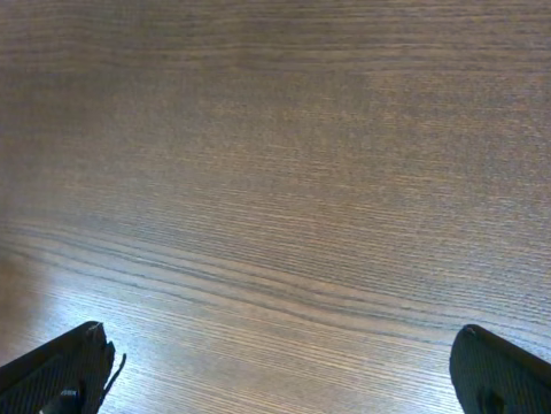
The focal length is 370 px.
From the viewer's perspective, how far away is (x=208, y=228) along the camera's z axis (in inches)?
10.82

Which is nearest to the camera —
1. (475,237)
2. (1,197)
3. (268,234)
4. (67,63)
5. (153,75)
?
(475,237)

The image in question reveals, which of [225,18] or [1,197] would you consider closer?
[225,18]

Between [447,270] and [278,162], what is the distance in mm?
129

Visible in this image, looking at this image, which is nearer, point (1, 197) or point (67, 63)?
point (67, 63)

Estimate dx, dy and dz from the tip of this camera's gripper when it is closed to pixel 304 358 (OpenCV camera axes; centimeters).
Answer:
(1.9, 7.0, 16.2)

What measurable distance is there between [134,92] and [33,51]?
110mm

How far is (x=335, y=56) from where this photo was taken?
24.4cm

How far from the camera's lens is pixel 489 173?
22.0cm

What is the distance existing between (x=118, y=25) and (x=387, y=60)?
20.9 centimetres

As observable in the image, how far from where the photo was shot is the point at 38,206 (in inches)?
12.63

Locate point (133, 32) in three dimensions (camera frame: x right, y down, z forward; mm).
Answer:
(-110, -135, 288)

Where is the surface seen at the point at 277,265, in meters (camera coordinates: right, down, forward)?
(0.001, 0.040, 0.261)

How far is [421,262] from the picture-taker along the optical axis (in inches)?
9.17

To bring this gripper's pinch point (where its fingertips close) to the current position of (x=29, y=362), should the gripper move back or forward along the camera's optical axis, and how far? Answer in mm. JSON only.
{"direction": "back", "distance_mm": 26}

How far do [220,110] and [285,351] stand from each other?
0.177 metres

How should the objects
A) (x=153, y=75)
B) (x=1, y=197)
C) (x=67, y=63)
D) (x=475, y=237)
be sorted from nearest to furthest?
(x=475, y=237)
(x=153, y=75)
(x=67, y=63)
(x=1, y=197)

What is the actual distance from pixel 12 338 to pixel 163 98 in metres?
0.257

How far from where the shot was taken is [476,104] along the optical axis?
221 millimetres

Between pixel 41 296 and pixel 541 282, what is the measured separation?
1.232ft

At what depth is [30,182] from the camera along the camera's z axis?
1.059ft

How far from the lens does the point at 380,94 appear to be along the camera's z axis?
0.237 m

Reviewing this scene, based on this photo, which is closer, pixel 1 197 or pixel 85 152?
pixel 85 152

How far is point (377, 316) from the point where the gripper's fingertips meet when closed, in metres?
0.165

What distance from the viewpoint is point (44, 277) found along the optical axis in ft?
1.055

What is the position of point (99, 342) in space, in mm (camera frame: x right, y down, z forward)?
(-43, 33, 91)

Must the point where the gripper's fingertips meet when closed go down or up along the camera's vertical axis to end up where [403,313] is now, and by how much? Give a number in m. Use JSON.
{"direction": "down", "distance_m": 0.034}
